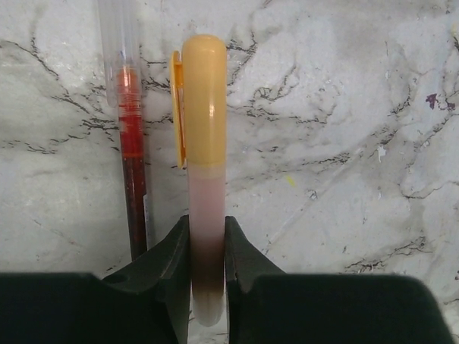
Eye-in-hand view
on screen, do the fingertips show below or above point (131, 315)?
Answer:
above
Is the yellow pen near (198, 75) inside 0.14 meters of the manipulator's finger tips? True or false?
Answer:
true
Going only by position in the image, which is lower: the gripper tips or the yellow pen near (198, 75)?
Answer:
the gripper tips
